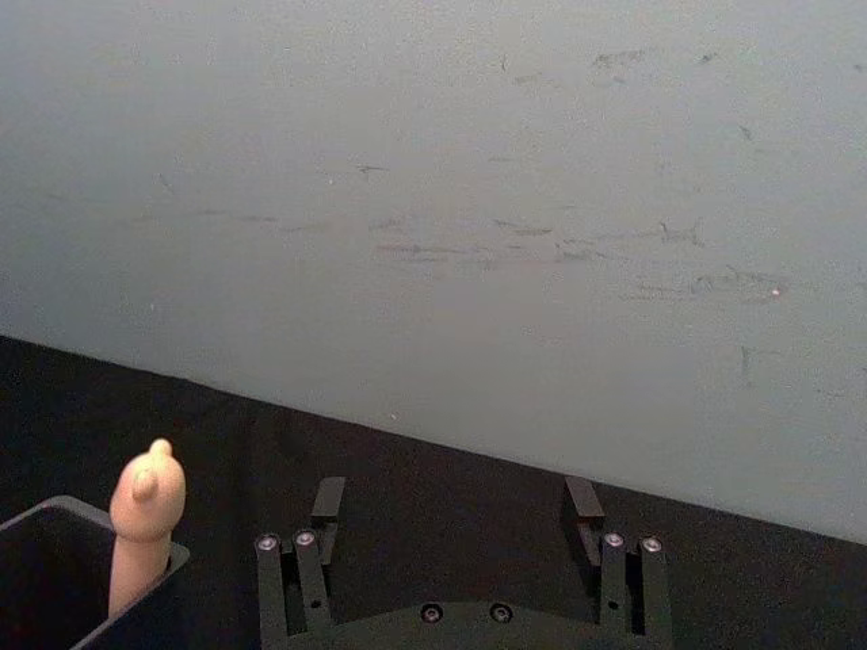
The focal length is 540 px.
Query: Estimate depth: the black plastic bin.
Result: 17.6 centimetres
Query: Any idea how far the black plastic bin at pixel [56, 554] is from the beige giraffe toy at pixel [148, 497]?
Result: 8.0 centimetres
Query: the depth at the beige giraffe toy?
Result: 12.9 centimetres
